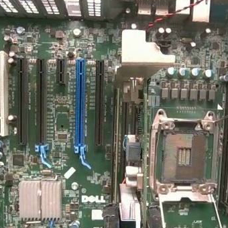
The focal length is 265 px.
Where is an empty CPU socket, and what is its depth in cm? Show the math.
Position in the image: (184, 151)
Opposite edges: (183, 182), (185, 131)
Apparent size = sqrt((185 - 183)^2 + (182 - 131)^2) = 51 px
Actual size ≈ 5.7 cm
Depth = focal length * actual size / apparent size = 265 * 5.7 / 51 = 29.6 cm
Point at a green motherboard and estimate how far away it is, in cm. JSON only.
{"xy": [64, 142], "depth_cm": 28.7}
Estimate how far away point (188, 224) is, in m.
0.30
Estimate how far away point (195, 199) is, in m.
0.29
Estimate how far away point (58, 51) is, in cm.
27.9
